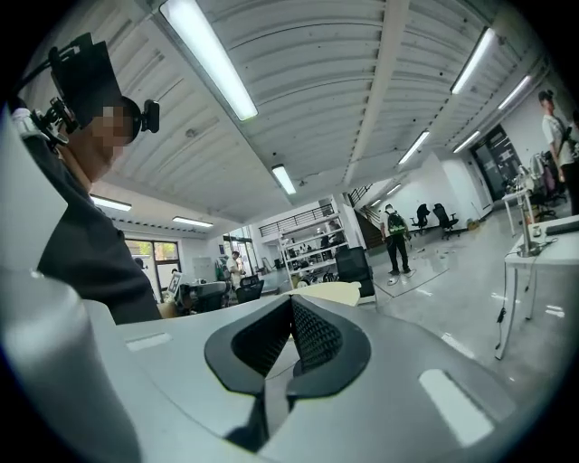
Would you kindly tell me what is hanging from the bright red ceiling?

The ceiling is actually white, with long lights on it.

From where this photo was taken, how far away is point (198, 238)?

4.60 m

camera to the table at pixel (330, 291) distance pls

1.14 m

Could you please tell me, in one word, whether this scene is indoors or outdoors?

Indoors

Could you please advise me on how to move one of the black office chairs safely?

Hold it firmly by the backrest and roll it slowly, keeping clear of people and cables.

What's the z-distance of point (363, 123) from the camera?

1.81 m

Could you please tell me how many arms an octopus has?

An octopus has eight arms.

Can you measure point (258, 139) to the table at pixel (330, 291)?

2.17 m

